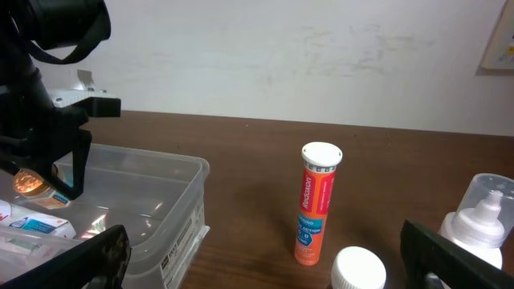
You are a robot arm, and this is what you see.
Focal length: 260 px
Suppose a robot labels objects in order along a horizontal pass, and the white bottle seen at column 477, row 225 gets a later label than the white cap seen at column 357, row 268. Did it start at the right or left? Left
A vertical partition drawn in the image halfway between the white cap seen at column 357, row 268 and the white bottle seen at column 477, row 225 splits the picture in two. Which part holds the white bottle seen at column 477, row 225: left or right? Right
